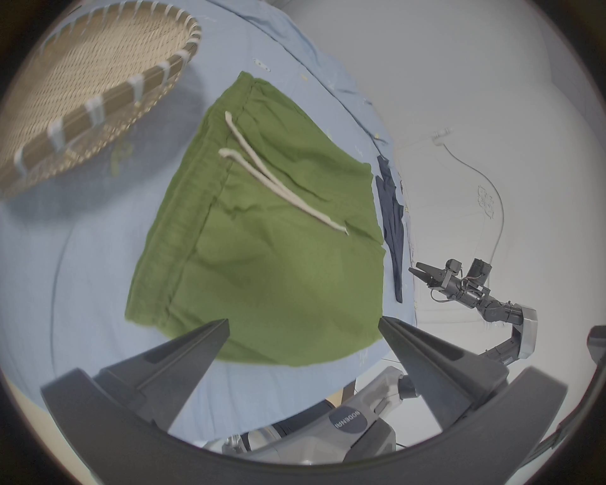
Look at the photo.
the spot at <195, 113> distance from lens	5.6 inches
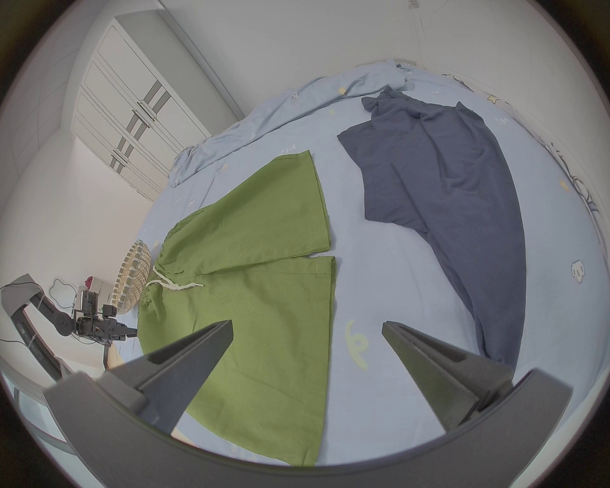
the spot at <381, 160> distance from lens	9.9 inches
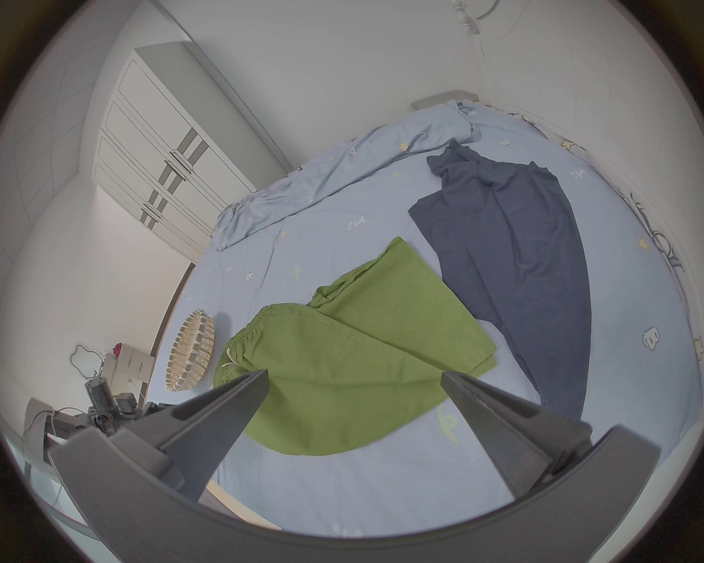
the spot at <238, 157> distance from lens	41.4 inches
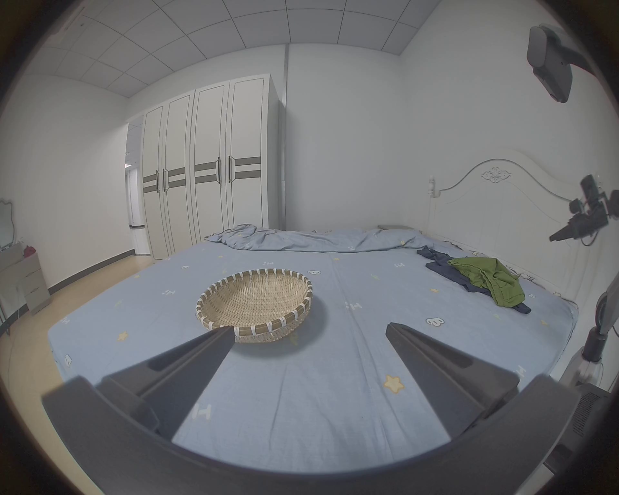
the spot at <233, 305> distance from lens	16.9 inches
